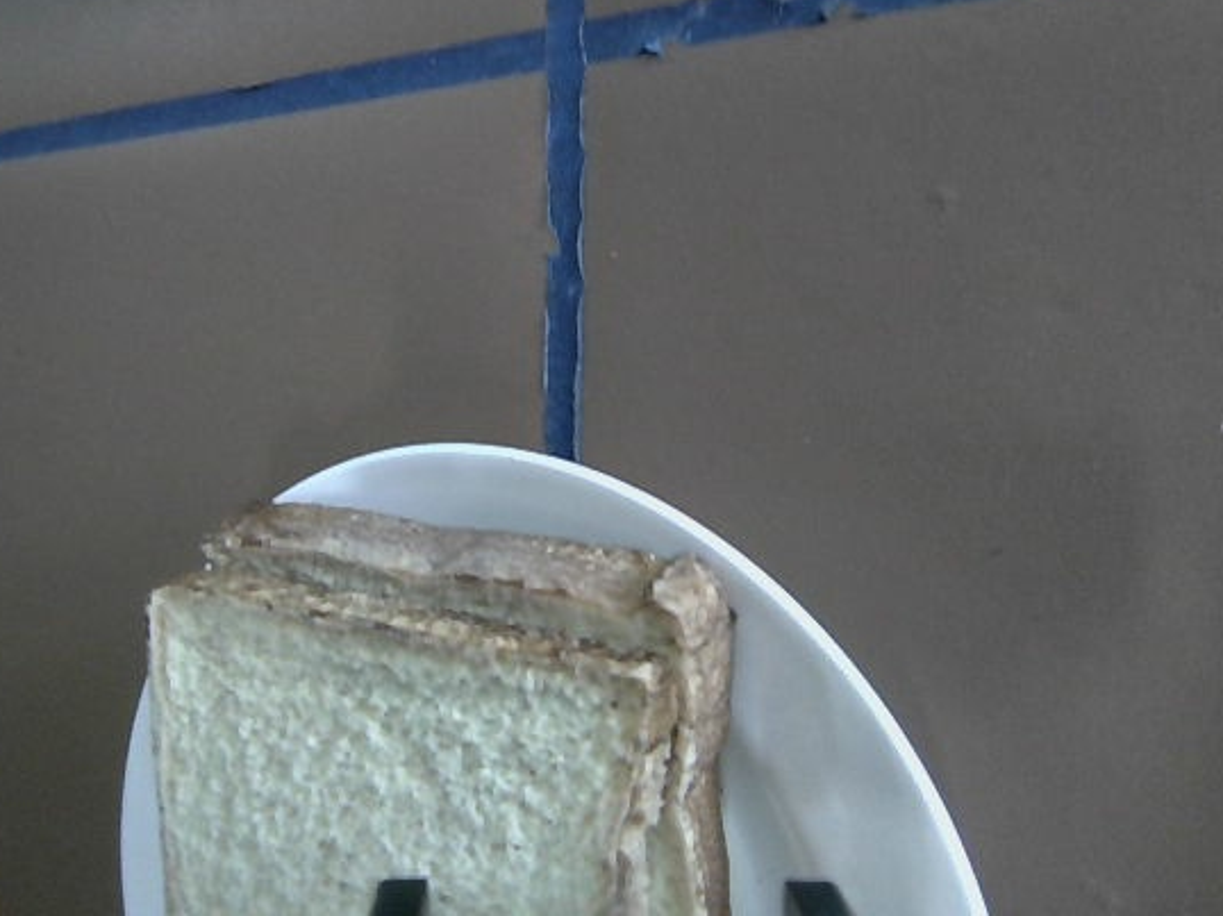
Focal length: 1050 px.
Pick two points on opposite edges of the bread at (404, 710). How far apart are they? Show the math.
True size ≈ 11.2 cm
Edges: (153, 710), (726, 710)
Size in the image = 726 - 153 = 573 px
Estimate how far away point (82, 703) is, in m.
0.316
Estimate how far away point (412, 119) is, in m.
0.260
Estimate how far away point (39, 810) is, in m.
0.325
